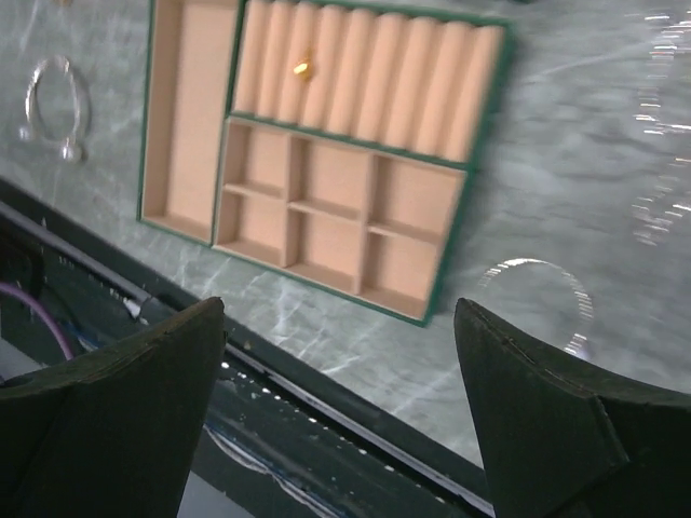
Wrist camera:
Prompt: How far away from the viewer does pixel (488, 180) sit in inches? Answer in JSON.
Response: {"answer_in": 8.9}

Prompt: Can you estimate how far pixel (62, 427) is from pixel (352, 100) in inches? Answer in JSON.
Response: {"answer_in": 7.8}

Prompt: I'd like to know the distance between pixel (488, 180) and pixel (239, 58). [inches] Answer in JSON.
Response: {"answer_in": 6.2}

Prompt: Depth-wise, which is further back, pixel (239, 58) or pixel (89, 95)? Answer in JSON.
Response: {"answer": "pixel (89, 95)"}

